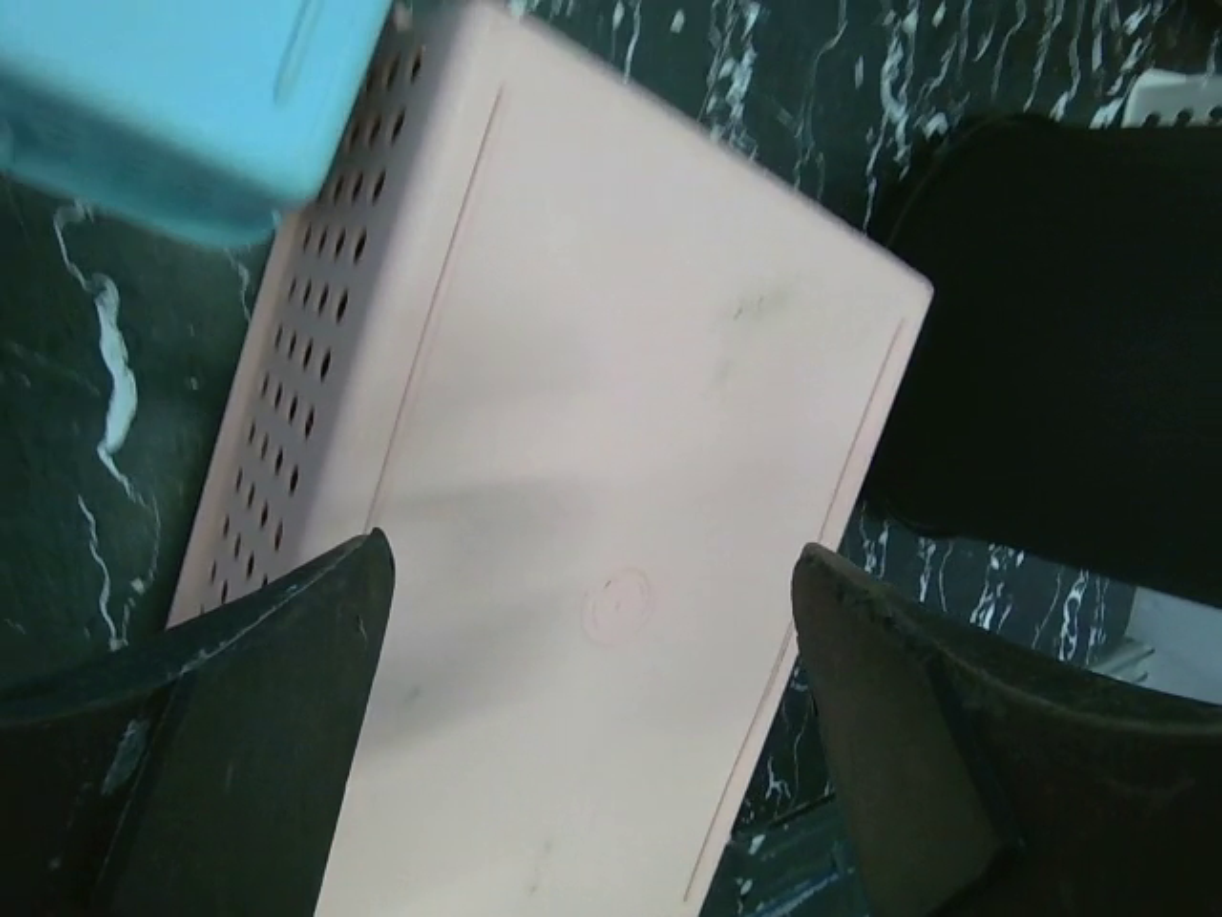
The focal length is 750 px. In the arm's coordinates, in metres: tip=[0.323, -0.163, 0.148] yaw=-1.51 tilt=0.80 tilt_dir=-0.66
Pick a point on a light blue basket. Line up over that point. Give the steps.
Light blue basket: pixel (188, 115)
Spot straight below the gripper: (482, 490)
Offset right in the image ≈ -0.055 m
Offset up in the image ≈ 0.083 m
Image right, in the arm's axes = (cos(yaw), sin(yaw)) = (cos(-1.51), sin(-1.51)) = (0.061, -0.998)
Image up, in the arm's axes = (-sin(yaw), cos(yaw)) = (0.998, 0.061)
Move = offset right · image right + offset up · image up = -0.055 · (0.061, -0.998) + 0.083 · (0.998, 0.061) = (0.079, 0.060) m
New position = tip + move = (0.323, -0.163) + (0.079, 0.060) = (0.402, -0.103) m
Length of the move = √(0.079² + 0.060²) = 0.099 m
Lined up before moving (within 0.02 m)? 0.099 ≥ 0.02, so no
